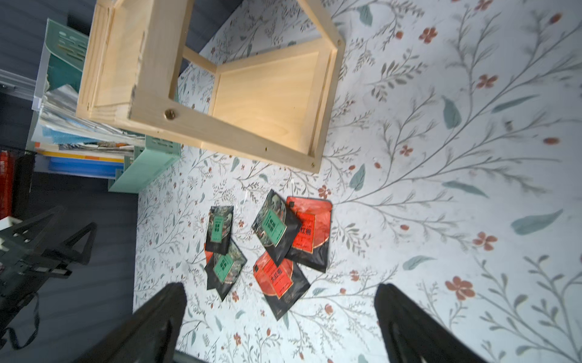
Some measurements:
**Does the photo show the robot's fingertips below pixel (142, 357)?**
No.

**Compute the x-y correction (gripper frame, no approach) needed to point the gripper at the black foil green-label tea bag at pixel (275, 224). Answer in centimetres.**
Shift 1.3 cm left and 12.4 cm down.

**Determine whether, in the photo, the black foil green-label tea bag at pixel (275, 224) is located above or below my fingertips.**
In the photo, the black foil green-label tea bag at pixel (275, 224) is above the fingertips.

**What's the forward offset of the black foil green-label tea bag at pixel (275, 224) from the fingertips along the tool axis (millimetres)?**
About 202 mm.

